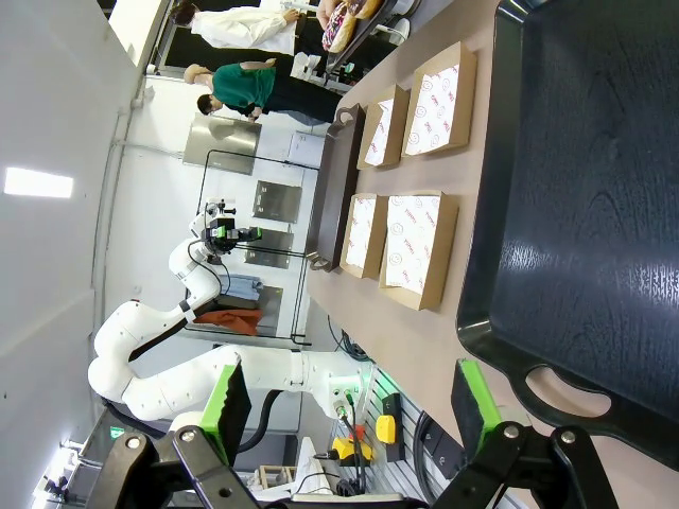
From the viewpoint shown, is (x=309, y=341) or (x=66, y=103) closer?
(x=66, y=103)

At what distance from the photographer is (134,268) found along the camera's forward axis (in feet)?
12.111

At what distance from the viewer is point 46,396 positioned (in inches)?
90.80

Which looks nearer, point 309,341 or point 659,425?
point 659,425

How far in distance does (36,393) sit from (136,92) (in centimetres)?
309.3

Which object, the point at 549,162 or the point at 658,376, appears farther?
the point at 549,162

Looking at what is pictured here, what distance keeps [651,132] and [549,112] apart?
116mm

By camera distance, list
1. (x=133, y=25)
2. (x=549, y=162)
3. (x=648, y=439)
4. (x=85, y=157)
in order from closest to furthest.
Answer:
(x=648, y=439) → (x=549, y=162) → (x=85, y=157) → (x=133, y=25)

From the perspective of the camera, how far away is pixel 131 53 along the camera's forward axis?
3.057 meters

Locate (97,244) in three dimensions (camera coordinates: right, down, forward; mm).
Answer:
(-2460, -187, 3285)

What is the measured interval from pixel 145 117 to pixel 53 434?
3.240 m

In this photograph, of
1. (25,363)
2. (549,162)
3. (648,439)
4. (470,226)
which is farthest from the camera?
(25,363)

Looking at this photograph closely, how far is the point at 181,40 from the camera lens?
3577mm

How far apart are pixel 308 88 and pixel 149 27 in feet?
6.802

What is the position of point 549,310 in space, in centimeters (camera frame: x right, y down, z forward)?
(16.5, 3.8, 28.1)

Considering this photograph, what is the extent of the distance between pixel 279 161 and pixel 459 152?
3833 millimetres

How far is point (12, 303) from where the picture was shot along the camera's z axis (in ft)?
5.929

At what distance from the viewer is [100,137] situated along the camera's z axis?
285.9 cm

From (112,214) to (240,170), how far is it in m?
1.466

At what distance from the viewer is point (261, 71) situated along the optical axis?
8.136ft

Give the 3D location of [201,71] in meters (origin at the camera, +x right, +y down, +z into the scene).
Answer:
(-1.027, -1.372, 2.393)

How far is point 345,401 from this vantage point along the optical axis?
0.952m

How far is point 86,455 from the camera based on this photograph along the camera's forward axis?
2749mm
